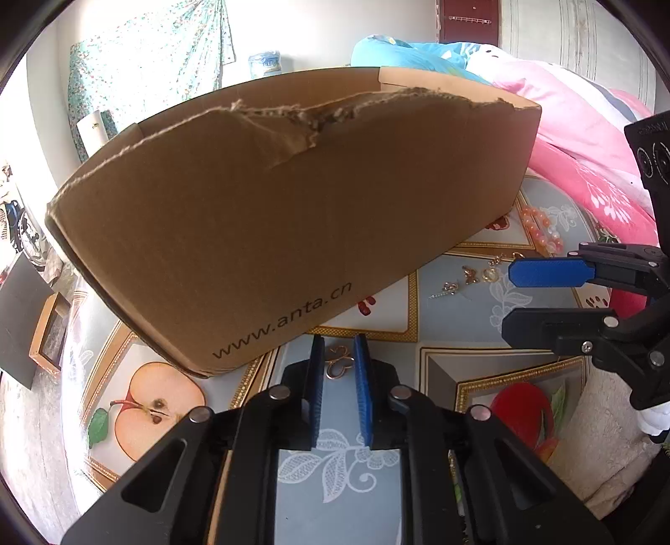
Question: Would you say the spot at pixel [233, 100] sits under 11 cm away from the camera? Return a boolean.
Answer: false

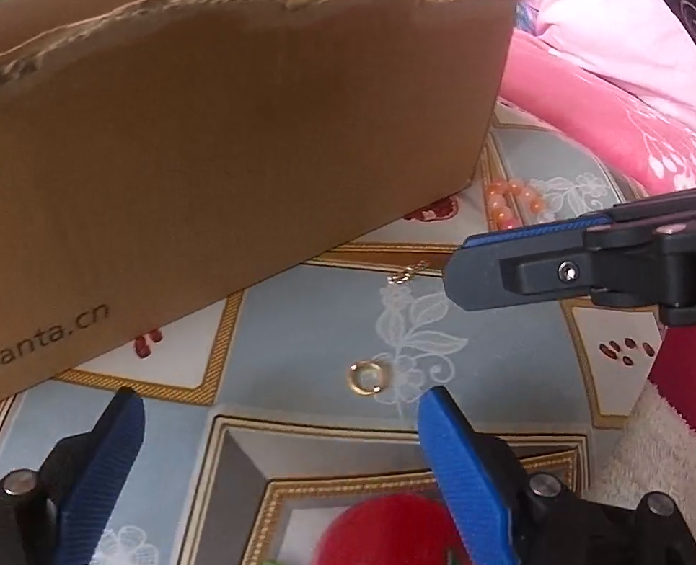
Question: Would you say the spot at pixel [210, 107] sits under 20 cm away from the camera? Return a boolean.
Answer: true

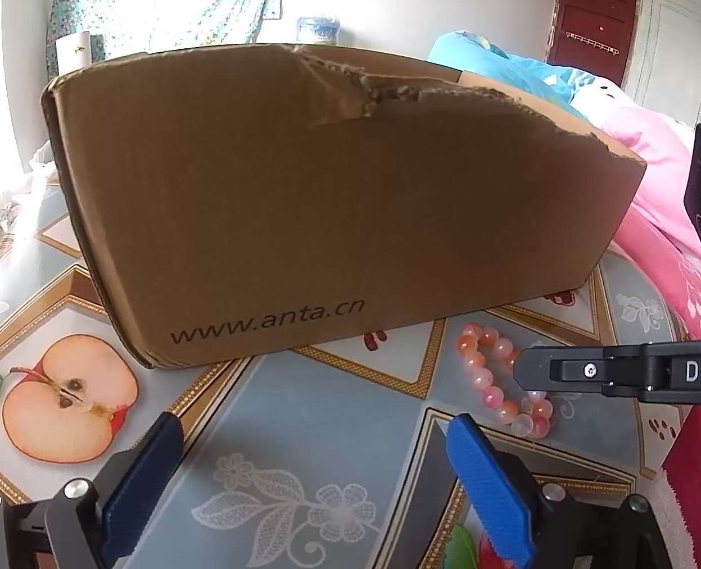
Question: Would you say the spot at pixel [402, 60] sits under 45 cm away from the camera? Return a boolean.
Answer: true

